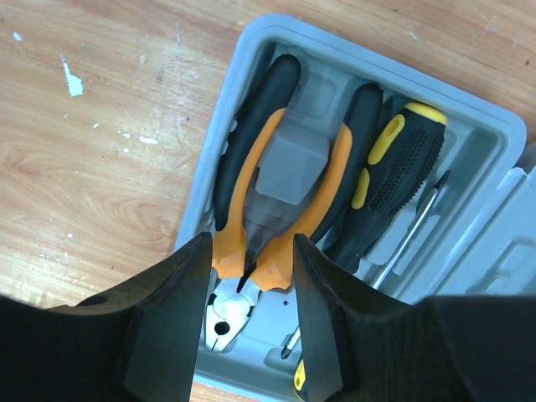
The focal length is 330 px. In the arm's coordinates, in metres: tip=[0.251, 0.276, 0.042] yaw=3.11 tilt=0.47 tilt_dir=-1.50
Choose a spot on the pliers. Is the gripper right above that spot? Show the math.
Pliers: pixel (266, 268)
Where the gripper would land: (255, 220)
Offset right in the picture ~ 0.007 m
Offset up in the picture ~ -0.016 m
Picture right, in the arm's axes = (cos(yaw), sin(yaw)) = (cos(3.11), sin(3.11)) = (-1.000, 0.032)
Picture up, in the arm's axes = (-sin(yaw), cos(yaw)) = (-0.032, -1.000)
Move = offset right * picture right + offset up * picture up = 0.007 * (-1.000, 0.032) + (-0.016) * (-0.032, -1.000) = (-0.006, 0.016) m
Target = tip + move = (0.251, 0.276) + (-0.006, 0.016) = (0.245, 0.292) m
Length of the move = sqrt((-0.006)**2 + 0.016**2) = 0.017 m
Lined up (within 0.02 m)? 0.017 < 0.02, so yes
